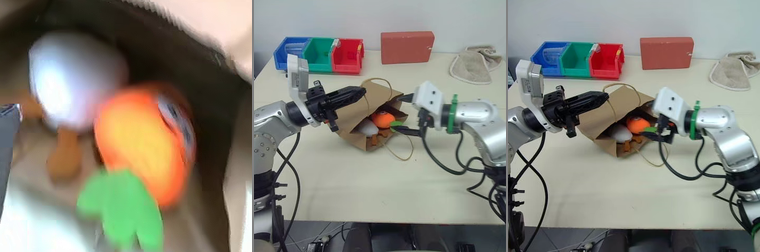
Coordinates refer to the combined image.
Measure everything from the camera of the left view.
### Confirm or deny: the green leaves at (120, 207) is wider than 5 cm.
No

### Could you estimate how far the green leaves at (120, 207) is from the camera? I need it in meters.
0.170 m

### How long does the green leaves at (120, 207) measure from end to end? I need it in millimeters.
47 mm

